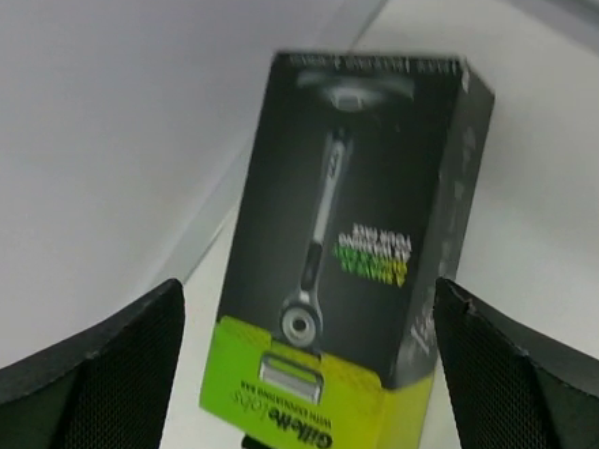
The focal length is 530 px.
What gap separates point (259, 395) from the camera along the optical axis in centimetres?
24.6

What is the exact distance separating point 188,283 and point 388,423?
7.06 inches

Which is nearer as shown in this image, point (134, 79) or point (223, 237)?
point (134, 79)

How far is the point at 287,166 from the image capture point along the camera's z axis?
24.8 centimetres

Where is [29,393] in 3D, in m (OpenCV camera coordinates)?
(-0.038, 0.024, 0.076)

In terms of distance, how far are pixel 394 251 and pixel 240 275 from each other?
7.9 cm

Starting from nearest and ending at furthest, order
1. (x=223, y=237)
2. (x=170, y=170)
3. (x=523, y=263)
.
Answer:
(x=523, y=263)
(x=170, y=170)
(x=223, y=237)

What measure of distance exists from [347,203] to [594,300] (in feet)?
0.372

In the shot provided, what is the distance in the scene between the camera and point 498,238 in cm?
24.8

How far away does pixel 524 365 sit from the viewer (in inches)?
3.41

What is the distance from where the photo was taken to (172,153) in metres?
0.313

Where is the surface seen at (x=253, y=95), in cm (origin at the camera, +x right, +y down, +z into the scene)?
(-2.8, -7.8, 32.5)

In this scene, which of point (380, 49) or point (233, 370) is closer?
point (233, 370)

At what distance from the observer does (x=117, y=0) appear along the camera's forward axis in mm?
231

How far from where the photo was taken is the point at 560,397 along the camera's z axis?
7.3cm

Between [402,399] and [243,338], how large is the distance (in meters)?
0.079

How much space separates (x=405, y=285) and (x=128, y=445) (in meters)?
0.132

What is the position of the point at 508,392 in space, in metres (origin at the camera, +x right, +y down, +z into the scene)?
(0.037, 0.030, 0.093)

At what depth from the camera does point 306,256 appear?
0.783ft

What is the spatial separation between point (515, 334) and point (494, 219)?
158 millimetres

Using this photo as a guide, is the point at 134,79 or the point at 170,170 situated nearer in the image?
the point at 134,79

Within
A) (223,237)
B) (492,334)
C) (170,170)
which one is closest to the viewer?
(492,334)

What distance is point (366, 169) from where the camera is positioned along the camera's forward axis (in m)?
0.228
